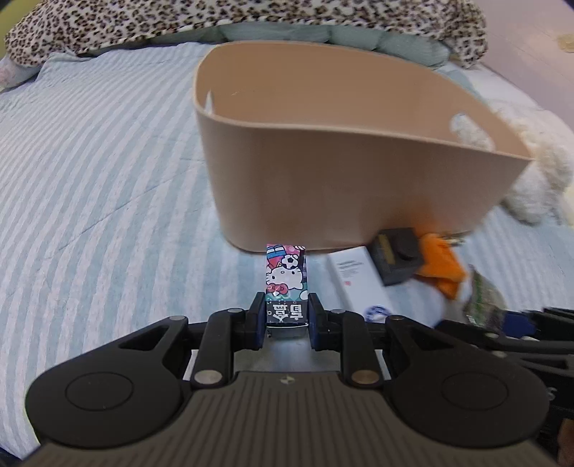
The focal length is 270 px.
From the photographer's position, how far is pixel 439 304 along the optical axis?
0.198m

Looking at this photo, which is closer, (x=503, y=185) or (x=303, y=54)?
(x=503, y=185)

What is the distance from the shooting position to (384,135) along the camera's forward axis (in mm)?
118

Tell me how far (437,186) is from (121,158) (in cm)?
30.4

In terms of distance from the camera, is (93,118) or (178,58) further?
(178,58)

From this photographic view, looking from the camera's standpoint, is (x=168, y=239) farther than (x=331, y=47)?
No

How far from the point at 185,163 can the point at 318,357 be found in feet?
0.724

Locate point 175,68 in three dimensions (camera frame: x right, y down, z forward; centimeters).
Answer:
(-22.5, -33.2, 42.9)

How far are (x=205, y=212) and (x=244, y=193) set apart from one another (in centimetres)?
8.7

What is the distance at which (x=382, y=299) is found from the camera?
179 mm

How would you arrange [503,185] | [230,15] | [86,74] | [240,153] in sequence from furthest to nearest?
[230,15], [86,74], [503,185], [240,153]

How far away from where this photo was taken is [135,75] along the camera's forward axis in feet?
1.310

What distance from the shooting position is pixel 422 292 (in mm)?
204

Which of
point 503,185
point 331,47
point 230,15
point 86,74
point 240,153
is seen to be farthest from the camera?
point 230,15

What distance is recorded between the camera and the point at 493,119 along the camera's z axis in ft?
0.702

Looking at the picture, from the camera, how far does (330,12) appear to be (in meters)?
0.495

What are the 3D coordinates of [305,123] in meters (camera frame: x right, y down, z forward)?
(0.023, -0.138, 0.317)

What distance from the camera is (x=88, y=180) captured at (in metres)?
0.225

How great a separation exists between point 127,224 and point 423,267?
9.85 inches

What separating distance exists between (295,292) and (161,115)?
31.2 cm

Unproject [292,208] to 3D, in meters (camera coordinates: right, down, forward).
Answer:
(0.003, -0.016, 0.160)

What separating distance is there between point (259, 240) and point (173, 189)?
0.110 metres

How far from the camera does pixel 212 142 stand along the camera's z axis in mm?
128
